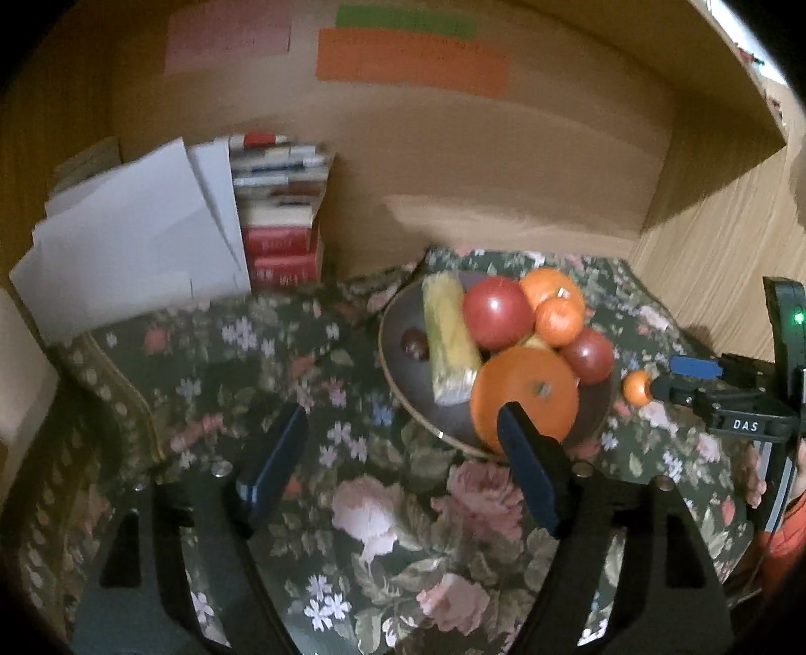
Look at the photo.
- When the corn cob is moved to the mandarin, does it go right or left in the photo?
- Right.
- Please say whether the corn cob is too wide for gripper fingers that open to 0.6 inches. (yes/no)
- Yes.
